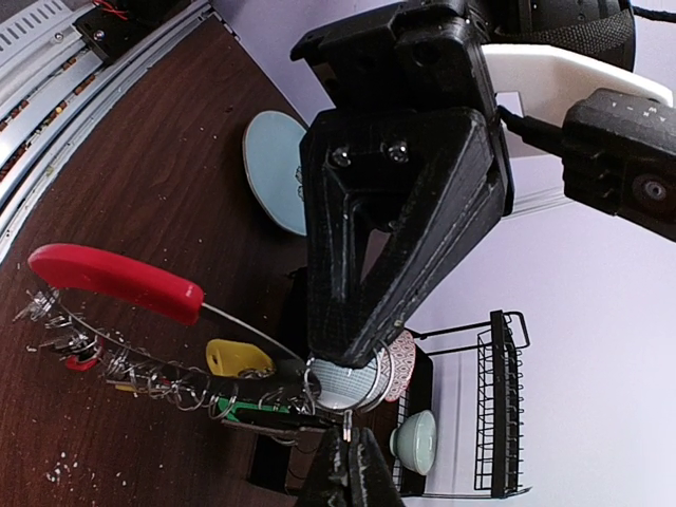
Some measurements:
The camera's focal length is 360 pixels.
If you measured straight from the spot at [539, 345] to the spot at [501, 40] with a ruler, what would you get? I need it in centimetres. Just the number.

63.8

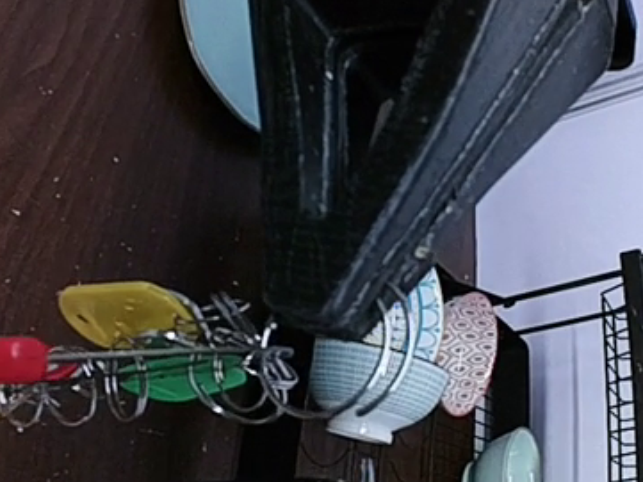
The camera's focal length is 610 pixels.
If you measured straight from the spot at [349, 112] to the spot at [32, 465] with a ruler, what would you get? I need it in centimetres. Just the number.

27.4

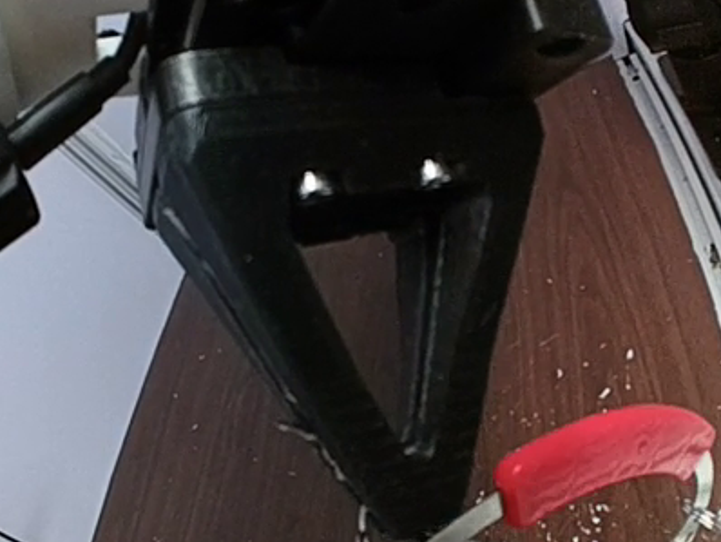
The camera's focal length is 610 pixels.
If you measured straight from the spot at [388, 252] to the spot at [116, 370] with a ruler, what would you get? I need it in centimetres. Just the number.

42.5

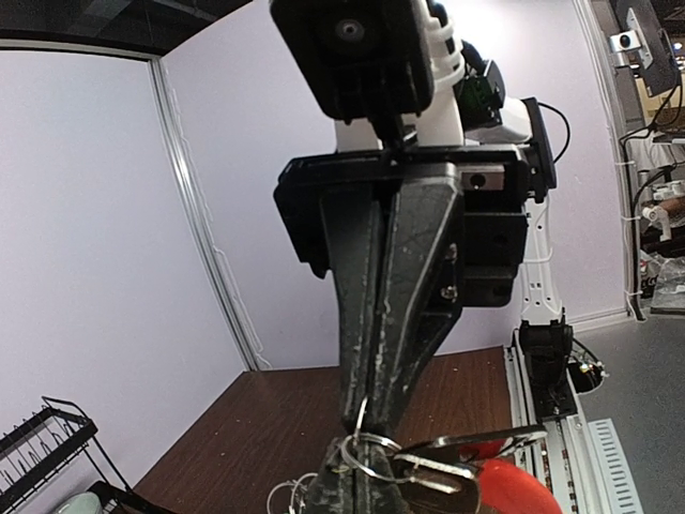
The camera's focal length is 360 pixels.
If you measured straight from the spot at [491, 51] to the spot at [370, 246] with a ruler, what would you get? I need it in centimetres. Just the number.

69.3

